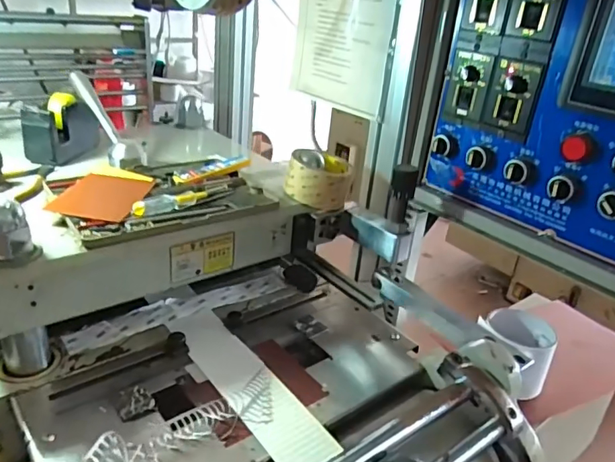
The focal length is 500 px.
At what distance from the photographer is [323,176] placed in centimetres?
68.3

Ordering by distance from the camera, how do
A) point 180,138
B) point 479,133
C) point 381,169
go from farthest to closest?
1. point 180,138
2. point 381,169
3. point 479,133

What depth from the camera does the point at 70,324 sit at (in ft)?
2.05

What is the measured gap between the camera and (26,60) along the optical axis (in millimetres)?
1030

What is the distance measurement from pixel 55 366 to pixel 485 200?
0.55m

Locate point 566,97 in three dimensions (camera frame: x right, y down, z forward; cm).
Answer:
(27.2, -14.0, 52.8)

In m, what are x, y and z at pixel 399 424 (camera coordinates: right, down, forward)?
(0.089, 0.188, 0.490)

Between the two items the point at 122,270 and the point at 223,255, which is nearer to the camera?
the point at 122,270

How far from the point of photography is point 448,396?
51.9 cm

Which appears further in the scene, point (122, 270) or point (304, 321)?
point (304, 321)

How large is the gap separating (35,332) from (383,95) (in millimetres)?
529

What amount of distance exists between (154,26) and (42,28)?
0.59m

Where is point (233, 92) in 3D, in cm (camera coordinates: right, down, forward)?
(-15.6, -29.2, 106.3)

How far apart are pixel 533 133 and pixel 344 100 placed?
303mm

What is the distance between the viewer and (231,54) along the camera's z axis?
1029 mm

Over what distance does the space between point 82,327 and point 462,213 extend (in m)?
0.51

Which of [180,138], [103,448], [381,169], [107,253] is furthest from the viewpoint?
[180,138]

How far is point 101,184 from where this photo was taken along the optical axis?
0.64 metres

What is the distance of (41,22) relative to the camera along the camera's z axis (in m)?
1.02

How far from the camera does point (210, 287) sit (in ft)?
2.41

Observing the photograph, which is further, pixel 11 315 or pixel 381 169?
pixel 381 169

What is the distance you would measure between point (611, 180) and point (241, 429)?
455 millimetres

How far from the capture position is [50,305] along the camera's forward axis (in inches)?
20.66
